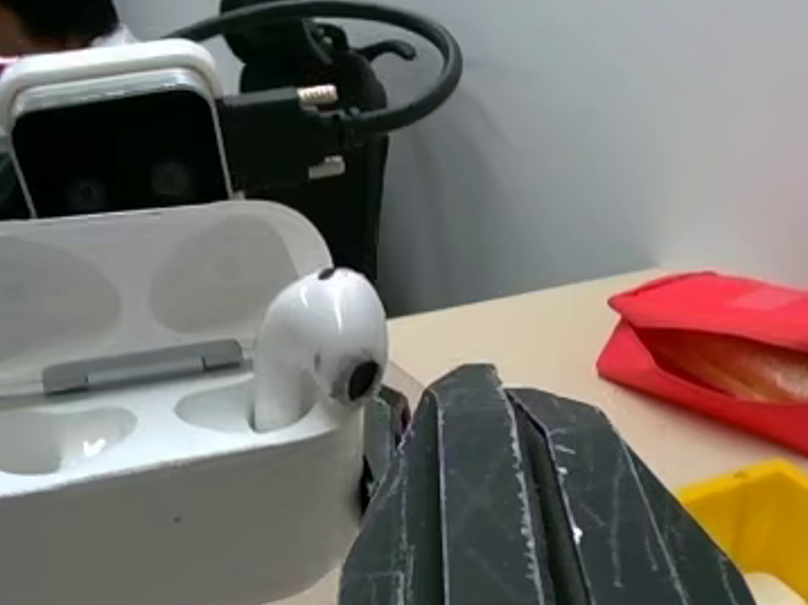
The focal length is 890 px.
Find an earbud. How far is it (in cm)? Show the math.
Pixel: (321, 353)
Edges: (320, 274), (320, 402)
Size in the image = 402 − 274 = 128 px
Real size ≈ 1.8 cm
Depth = focal length × real size ÷ size in the image = 890 × 1.8 ÷ 128 = 12.5 cm
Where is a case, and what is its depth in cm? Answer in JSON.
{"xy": [111, 504], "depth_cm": 11.7}
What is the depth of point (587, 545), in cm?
6.5
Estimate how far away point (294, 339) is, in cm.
12.1
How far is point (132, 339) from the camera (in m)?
0.151
